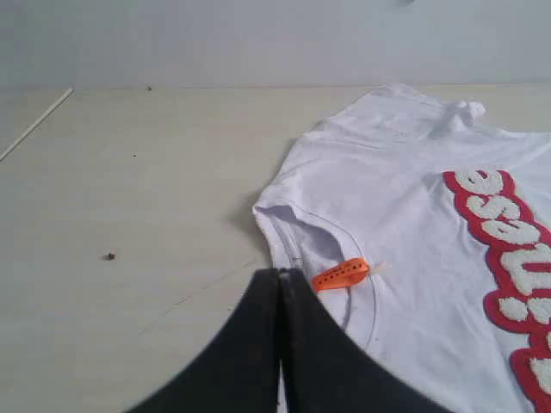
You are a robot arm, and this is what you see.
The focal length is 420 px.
From where the picture was taken, the spot at [39, 168] is about forty-seven centimetres away.
Seen from the camera, the spot at [107, 109] lies further off than the tag @ [342, 274] by about twenty-six centimetres.
A straight line from the spot at [39, 132] to the tag @ [342, 274] would be forty-three centimetres long.
A straight line from the bare table @ [130, 190] to the spot at [315, 133] would be twenty-two centimetres long.
